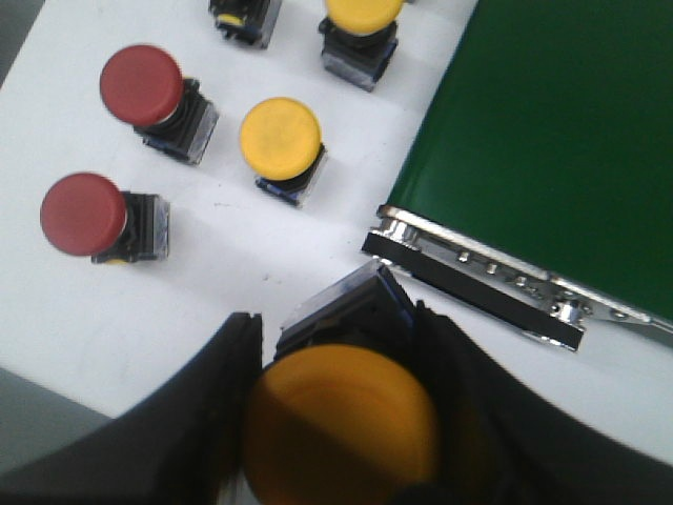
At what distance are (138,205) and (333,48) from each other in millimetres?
136

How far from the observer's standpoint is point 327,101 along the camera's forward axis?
31.8 cm

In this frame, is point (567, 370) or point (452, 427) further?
point (567, 370)

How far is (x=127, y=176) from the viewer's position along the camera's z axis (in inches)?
12.48

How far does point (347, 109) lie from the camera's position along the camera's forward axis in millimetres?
318

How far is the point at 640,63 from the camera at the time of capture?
9.57 inches

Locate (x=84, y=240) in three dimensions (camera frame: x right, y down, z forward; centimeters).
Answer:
(-11.5, 0.4, 23.7)

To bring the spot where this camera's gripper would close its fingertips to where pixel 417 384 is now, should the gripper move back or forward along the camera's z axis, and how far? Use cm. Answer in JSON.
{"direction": "back", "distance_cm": 2.2}

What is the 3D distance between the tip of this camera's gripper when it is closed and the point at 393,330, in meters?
0.017

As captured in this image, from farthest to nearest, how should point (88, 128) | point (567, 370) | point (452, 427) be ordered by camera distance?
1. point (88, 128)
2. point (567, 370)
3. point (452, 427)

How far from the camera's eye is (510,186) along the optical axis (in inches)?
9.40

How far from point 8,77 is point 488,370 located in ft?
1.146

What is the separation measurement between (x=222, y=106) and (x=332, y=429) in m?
0.265

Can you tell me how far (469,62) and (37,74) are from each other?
0.260 meters

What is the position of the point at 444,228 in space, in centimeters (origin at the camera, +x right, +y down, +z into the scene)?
(4.9, -0.1, 23.6)

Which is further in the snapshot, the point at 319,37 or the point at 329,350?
the point at 319,37

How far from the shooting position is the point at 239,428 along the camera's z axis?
9.0 cm

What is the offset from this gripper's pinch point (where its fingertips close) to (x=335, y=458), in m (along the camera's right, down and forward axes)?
(0.000, 0.005, -0.028)

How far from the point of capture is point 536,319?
0.832 ft

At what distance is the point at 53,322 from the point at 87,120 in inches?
4.85

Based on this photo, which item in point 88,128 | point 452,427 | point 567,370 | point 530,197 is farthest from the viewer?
point 88,128

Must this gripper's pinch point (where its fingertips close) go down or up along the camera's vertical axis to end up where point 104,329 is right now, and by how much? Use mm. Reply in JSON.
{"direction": "down", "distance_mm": 25}

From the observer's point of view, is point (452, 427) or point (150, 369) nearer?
point (452, 427)

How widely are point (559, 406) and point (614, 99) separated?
17.0 centimetres

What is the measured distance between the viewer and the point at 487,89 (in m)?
0.244

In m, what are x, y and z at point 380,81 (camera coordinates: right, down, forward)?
(0.026, -0.092, 0.319)

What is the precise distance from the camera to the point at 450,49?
0.319 m
